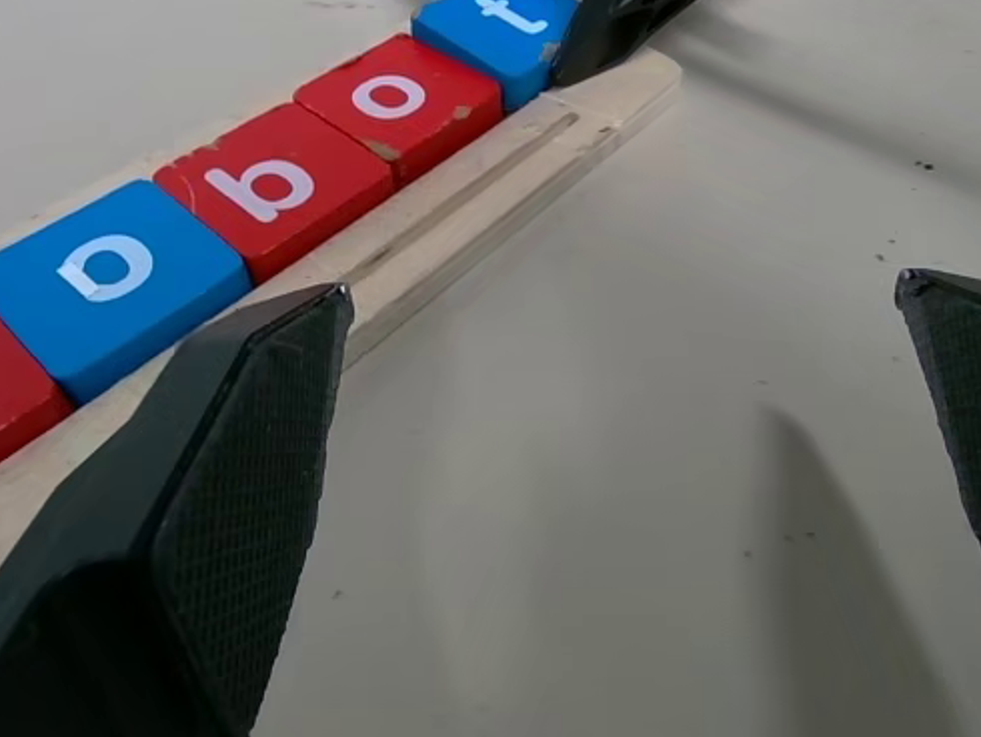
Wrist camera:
(1) What 3D move in camera directions (left/right, up/down, forward/back) takes the red tile at (285, 181) to the position of the red block at (409, 101)? Use inches.
Solution: right 0.7 inches, up 0.7 inches, forward 0.6 inches
(2) To get to the blue block at (99, 291) in this view, which way must the red block at (409, 101) slide, left or right?
Solution: left
(3) At a 0.59 inches opening, is the red tile too wide for the gripper fingers?
Solution: yep
(4) With respect to the picture, does the blue block at (99, 291) head down or up to reach the red block at (409, 101)?
Solution: up
(5) From what you can see, is the blue block at (99, 291) narrow enough to fit between fingers opened to 2.4 inches?
Solution: yep
